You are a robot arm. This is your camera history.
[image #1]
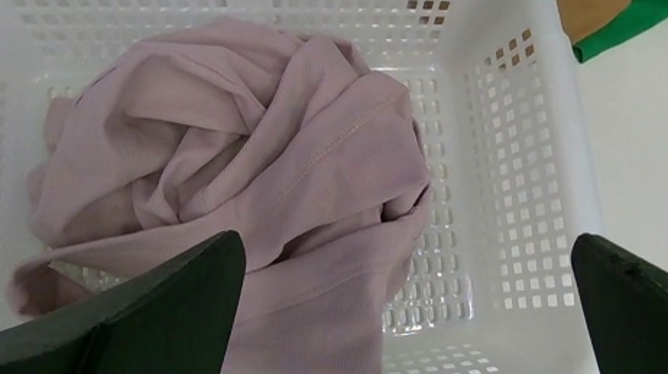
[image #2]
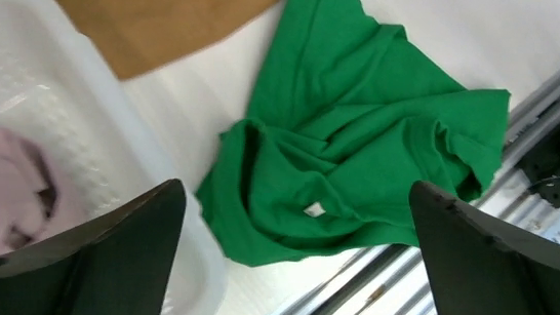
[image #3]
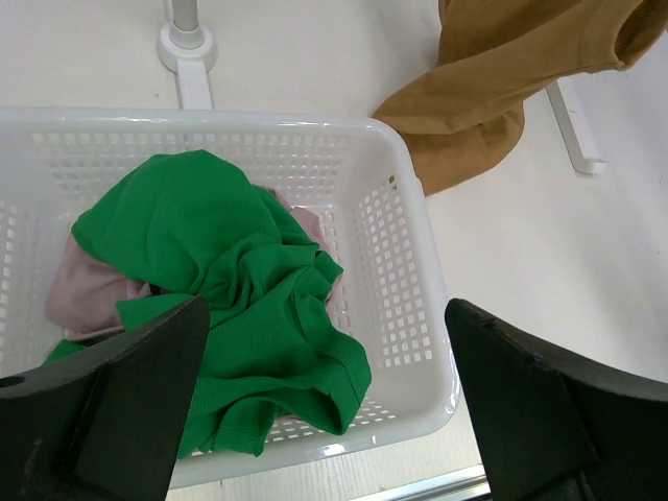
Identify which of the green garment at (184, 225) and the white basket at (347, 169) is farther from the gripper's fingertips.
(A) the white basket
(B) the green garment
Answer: (A) the white basket
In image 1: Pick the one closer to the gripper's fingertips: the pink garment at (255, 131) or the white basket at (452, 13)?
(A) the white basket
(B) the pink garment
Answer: (B) the pink garment
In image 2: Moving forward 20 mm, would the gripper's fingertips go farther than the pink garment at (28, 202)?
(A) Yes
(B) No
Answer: (B) No
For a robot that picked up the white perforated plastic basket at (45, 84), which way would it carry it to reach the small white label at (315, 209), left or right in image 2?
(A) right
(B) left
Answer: (A) right
